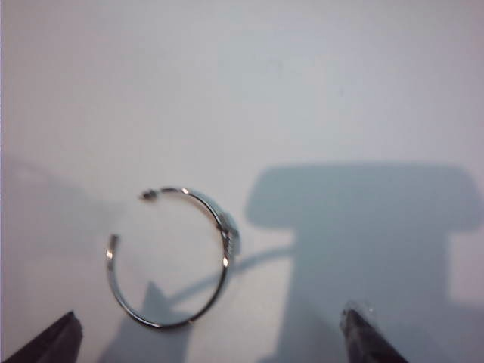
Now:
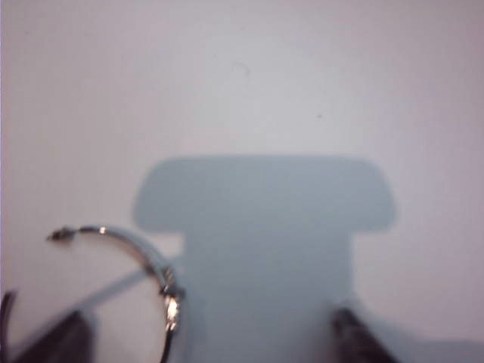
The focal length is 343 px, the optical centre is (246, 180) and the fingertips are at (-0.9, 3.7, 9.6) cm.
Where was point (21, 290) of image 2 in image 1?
[122, 235]
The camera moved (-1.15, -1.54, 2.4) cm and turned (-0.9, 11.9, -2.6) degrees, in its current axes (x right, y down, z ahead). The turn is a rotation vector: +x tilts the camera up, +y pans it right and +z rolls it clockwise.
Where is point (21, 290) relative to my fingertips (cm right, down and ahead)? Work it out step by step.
Match in image 1: (122, 235)
Lens distortion: small
With the camera's turn undone = (122, 235) rotated by (0.9, -11.9, 2.6) degrees = (31, 227)
Shift in y = 227 - 290 = -63 px
Pixels from centre = 227 - 180 = 47 px
Depth = (focal length · move down - pixels from centre · move ahead) / shift = (343 · (-1.54) - 47 · 2.4) / (-63) = (-528.22 - 112.8) / (-63) = -641.02 / (-63) = 10.2 cm
Right of the camera = (x - centre x) · depth / focal length = (21 - 246) · 10.2 / 343 = -6.7 cm
Down from the camera = (y - centre y) · depth / focal length = (290 - 180) · 10.2 / 343 = 3.3 cm
Offset = (right, down, depth) - fingertips = (-6.7, 3.3, 10.2) - (-0.9, 3.7, 9.6) = (-5.8, -0.4, 0.6) cm
Between the fingers? no
